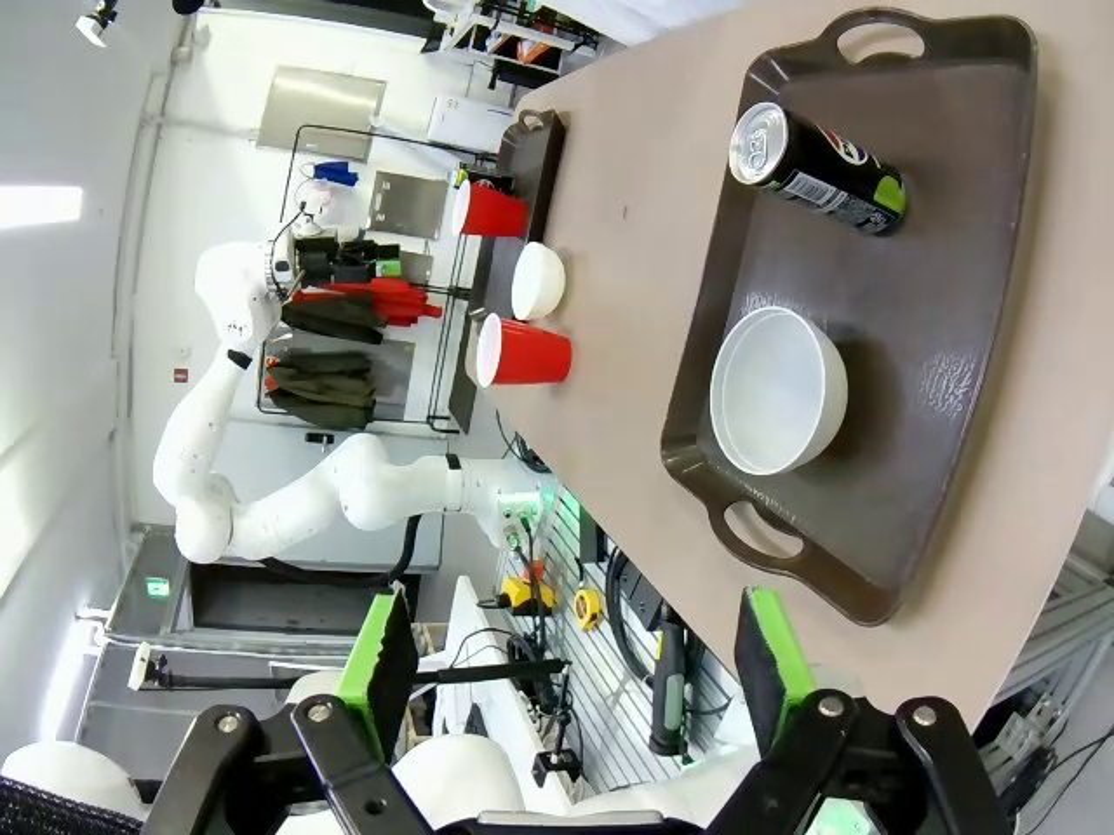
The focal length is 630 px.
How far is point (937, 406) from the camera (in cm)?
33.4
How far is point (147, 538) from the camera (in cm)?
437.6
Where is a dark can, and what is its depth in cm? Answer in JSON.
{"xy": [784, 155], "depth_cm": 30.7}
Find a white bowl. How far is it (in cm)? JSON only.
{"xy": [778, 374], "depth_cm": 44.4}
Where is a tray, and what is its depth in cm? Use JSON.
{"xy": [911, 303], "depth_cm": 35.4}
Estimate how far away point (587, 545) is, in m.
1.03
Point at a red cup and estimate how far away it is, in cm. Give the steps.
Position in the image: (516, 352)
Endpoints: (477, 350), (571, 350)
Span in pixels = 571 − 477 = 94 px
Actual span ≈ 12.7 cm
Distance from the camera = focal length × actual span / span in pixels = 630 × 12.7 / 94 = 85.1 cm
